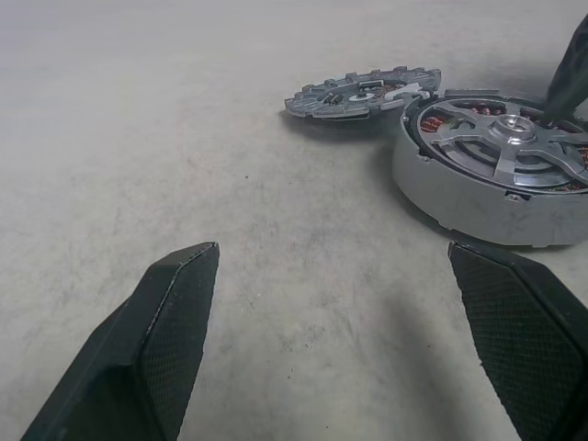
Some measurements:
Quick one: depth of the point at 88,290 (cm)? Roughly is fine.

Approximately 12 cm.

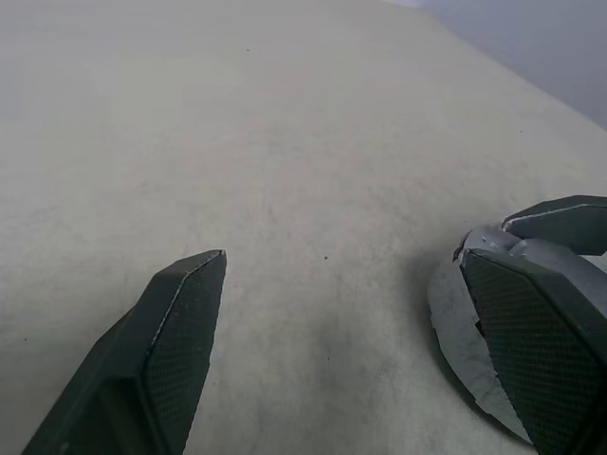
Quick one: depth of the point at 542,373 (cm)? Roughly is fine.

Approximately 7 cm.

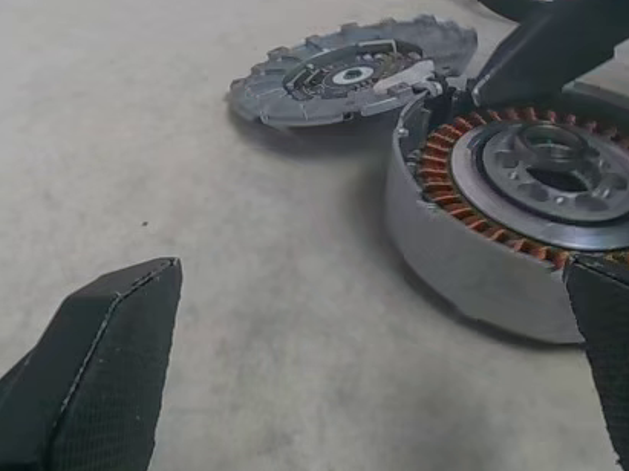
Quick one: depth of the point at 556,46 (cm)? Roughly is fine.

Approximately 18 cm.

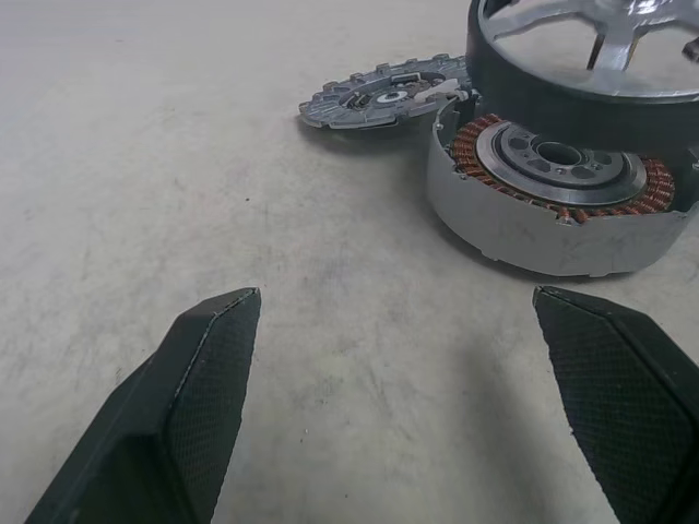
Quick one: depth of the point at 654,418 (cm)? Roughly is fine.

Approximately 6 cm.

